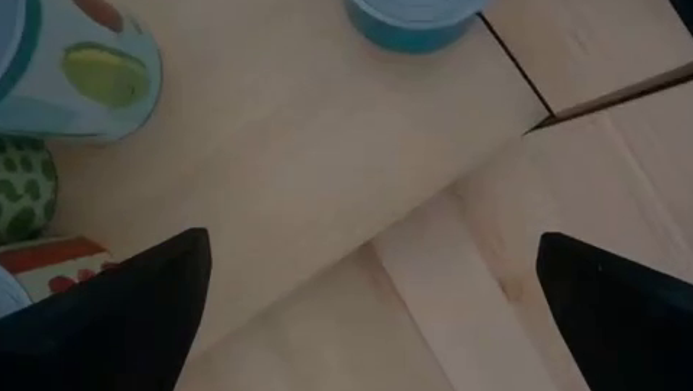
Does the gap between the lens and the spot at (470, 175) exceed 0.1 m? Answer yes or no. yes
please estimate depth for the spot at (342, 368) 25.4 cm
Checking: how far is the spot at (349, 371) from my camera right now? 25.4 cm
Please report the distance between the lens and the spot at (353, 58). 21.3 cm
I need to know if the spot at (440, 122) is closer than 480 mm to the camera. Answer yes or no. yes
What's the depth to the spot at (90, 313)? 6.5 cm
